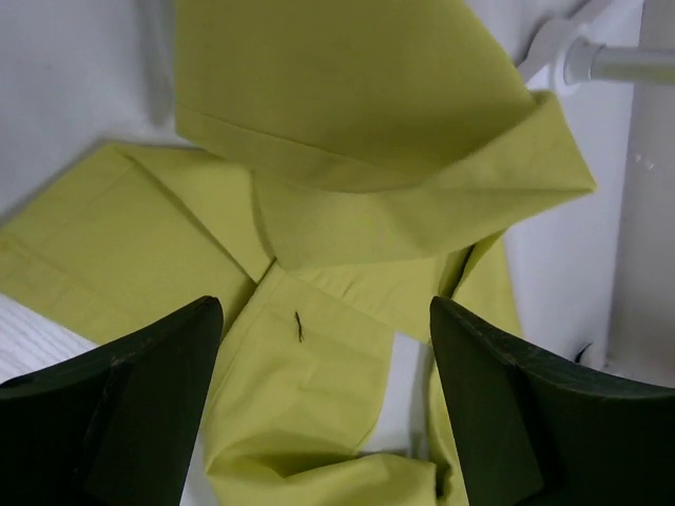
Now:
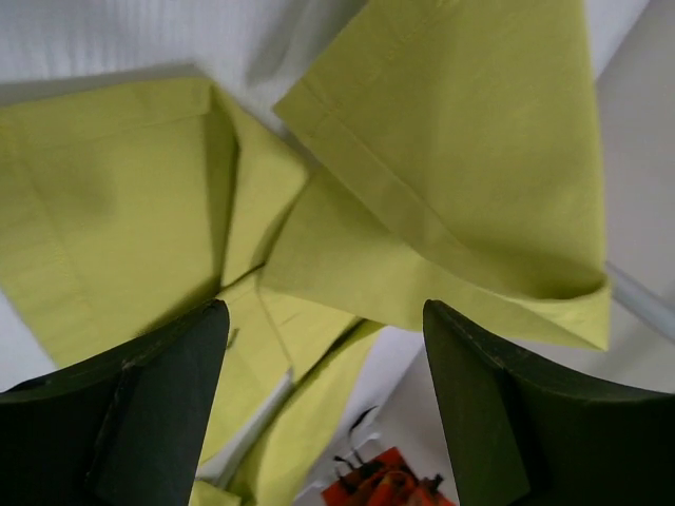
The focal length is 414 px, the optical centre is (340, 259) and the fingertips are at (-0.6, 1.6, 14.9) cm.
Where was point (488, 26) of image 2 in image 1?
out of view
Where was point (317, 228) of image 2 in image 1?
[281, 205]
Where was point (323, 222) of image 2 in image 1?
[281, 199]
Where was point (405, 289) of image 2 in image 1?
[387, 224]
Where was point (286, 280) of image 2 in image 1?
[293, 258]
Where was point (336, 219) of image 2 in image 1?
[287, 192]
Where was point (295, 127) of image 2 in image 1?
[194, 139]
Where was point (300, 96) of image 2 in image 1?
[181, 113]
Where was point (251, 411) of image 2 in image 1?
[383, 379]
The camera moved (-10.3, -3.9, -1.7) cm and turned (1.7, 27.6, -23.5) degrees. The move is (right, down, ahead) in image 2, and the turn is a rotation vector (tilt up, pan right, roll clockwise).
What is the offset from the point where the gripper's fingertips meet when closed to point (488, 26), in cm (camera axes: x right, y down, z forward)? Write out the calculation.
Match in image 1: out of view, so can't triangulate
Estimated depth ≈ 14.6 cm
Right of the camera = (x − centre x) × depth / focal length = (488 − 340) × 14.6 / 414 = 5.2 cm
Down from the camera = (y − centre y) × depth / focal length = (26 − 259) × 14.6 / 414 = -8.2 cm
From the fingertips = (right, down, depth) − fingertips = (5.2, -8.2, 14.6) − (-0.6, 1.6, 14.9) = (5.8, -9.8, -0.3) cm
If I closed now, would that point be between the fingertips? no
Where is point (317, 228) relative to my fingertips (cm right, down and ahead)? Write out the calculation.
Match in image 1: (281, 205)
Lens distortion: small
Without the rotation = (281, 205) rotated by (-1.7, -27.6, 23.5) degrees = (83, 139)
Shift in x = 83 − 317 = -234 px
Pixels from centre = 83 − 340 = -257 px
Depth = (focal length × move right − pixels from centre × move ahead) / shift = (414 × (-10.3) − (-257) × (-1.7)) / (-234) = (-4264.2 − 436.9) / (-234) = -4701.1 / (-234) = 20.1 cm
Right of the camera = (x − centre x) × depth / focal length = (317 − 340) × 20.1 / 414 = -1.1 cm
Down from the camera = (y − centre y) × depth / focal length = (228 − 259) × 20.1 / 414 = -1.5 cm
From the fingertips = (right, down, depth) − fingertips = (-1.1, -1.5, 20.1) − (-0.6, 1.6, 14.9) = (-0.5, -3.1, 5.2) cm
If I closed now, would that point be between the fingertips? no
